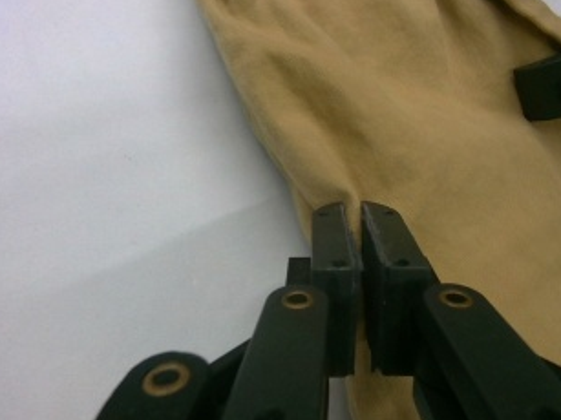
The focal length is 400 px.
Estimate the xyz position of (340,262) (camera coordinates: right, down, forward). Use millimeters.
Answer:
(12, 10, 77)

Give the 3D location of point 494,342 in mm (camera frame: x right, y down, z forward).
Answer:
(32, 20, 56)

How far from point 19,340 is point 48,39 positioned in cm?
10.4

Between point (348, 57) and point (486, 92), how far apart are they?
2.65 inches

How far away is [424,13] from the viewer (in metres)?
0.146

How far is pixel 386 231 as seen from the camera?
87mm

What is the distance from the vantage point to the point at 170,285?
0.395ft

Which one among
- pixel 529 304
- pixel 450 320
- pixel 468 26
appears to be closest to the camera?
pixel 450 320

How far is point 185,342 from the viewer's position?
0.115 metres

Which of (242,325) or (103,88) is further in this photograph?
(103,88)

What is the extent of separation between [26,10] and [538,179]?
199 millimetres

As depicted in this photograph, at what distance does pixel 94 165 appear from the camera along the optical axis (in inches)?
5.21

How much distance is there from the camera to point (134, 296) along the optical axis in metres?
0.118

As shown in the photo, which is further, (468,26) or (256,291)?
(468,26)

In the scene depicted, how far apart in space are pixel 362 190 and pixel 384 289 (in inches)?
1.63

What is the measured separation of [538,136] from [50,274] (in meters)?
0.178

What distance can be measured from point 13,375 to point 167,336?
37mm

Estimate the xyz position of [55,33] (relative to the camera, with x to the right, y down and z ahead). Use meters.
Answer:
(-0.081, -0.064, 0.151)

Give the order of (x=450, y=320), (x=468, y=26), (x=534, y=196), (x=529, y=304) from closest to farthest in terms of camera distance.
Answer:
(x=450, y=320)
(x=529, y=304)
(x=534, y=196)
(x=468, y=26)

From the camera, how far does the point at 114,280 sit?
0.119 m

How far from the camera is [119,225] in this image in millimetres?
126

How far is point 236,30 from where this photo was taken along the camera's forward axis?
0.115 meters

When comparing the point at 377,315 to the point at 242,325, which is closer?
the point at 377,315
